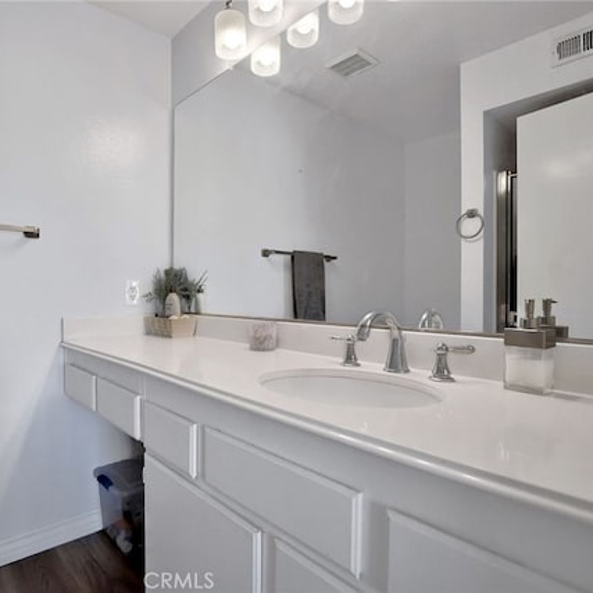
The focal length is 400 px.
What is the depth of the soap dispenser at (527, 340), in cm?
76.9
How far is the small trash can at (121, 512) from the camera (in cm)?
161.7
